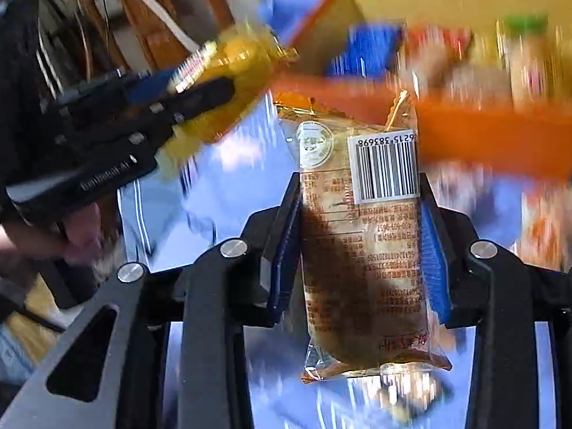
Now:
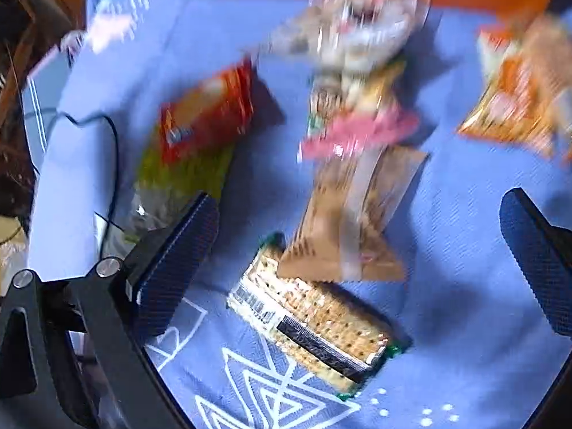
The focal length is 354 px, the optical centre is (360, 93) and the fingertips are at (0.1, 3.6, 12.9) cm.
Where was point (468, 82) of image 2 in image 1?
[512, 229]
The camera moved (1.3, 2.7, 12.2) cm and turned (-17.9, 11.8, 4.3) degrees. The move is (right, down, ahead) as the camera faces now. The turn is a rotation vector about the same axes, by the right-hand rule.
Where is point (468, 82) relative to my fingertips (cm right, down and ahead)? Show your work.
Match in image 1: (512, 229)
Lens distortion: too large to triangulate
Estimated depth ≈ 21.6 cm
Right of the camera ≈ 6.8 cm
Down from the camera ≈ -0.7 cm
From the fingertips = (right, down, depth) - fingertips = (6.8, -0.7, 21.6) - (0.1, 3.6, 12.9) = (6.7, -4.3, 8.7) cm
Would closing now pinch that exact spot? no
